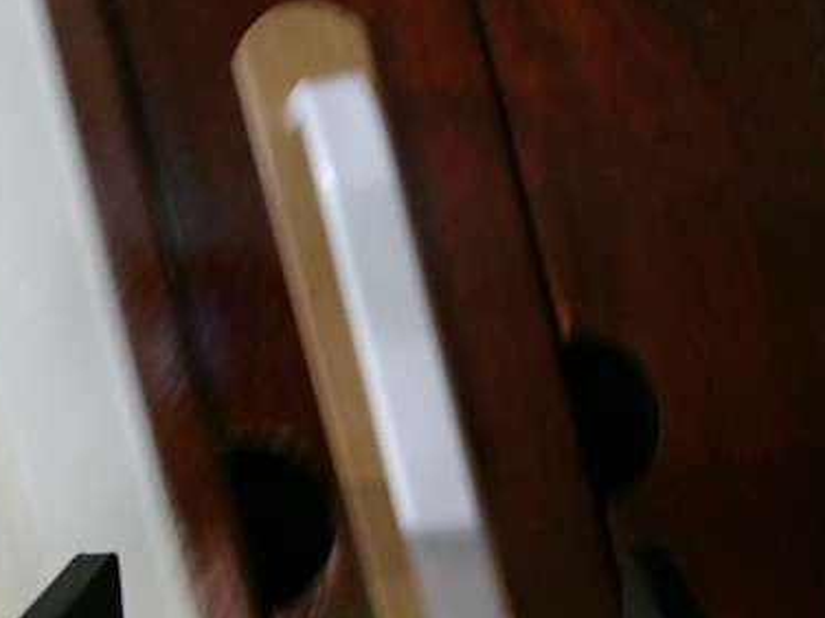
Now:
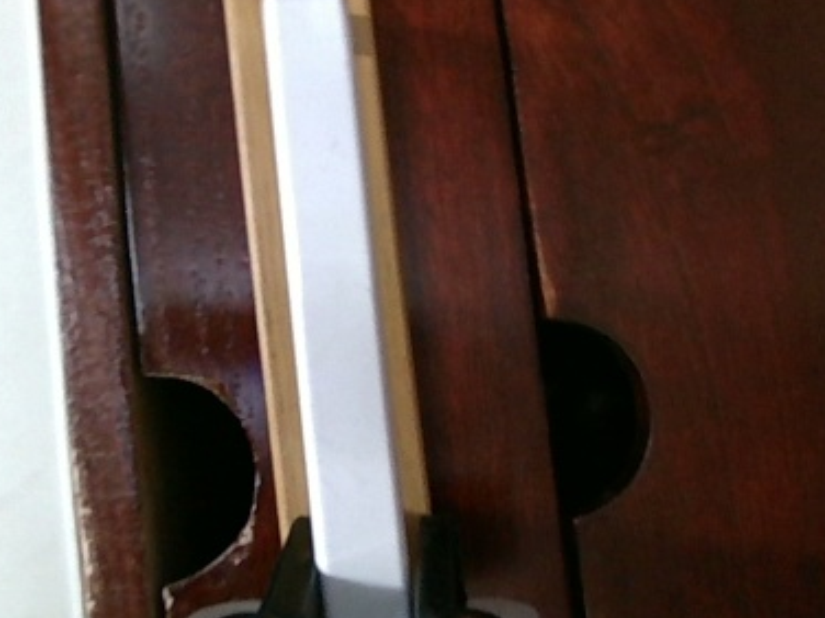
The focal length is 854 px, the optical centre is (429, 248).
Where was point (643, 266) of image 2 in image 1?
[640, 276]
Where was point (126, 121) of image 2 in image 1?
[167, 210]
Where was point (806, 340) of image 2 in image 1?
[779, 319]
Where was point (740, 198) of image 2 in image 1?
[714, 205]
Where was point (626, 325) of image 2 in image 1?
[630, 329]
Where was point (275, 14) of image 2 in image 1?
[305, 109]
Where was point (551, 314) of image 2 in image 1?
[567, 337]
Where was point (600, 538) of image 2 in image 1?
[628, 511]
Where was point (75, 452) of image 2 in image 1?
[170, 513]
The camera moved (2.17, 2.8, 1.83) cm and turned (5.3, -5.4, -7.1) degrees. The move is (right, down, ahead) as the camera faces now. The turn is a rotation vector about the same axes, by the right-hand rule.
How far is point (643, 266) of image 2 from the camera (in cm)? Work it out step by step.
Match in image 1: (640, 276)
Lens distortion: small
With the camera's turn undone = (640, 276) rotated by (-5.3, 5.4, 7.1) degrees = (720, 389)
Parallax in y = 389 - 266 = 123 px
Pixels from centre = 389 - 248 = 141 px
Depth = (focal length * move down - pixels from centre * move ahead) / parallax = (854 * 2.8 - 141 * 1.83) / 123 = (2391.2 - 258.03) / 123 = 2133.17 / 123 = 17.3 cm
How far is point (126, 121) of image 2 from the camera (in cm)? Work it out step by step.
Match in image 1: (167, 210)
Lens distortion: small
With the camera's turn undone = (167, 210) rotated by (-5.3, 5.4, 7.1) degrees = (255, 262)
Parallax in y = 262 - 121 = 141 px
Pixels from centre = 262 - 248 = 14 px
Depth = (focal length * move down - pixels from centre * move ahead) / parallax = (854 * 2.8 - 14 * 1.83) / 141 = (2391.2 - 25.62) / 141 = 2365.58 / 141 = 16.8 cm
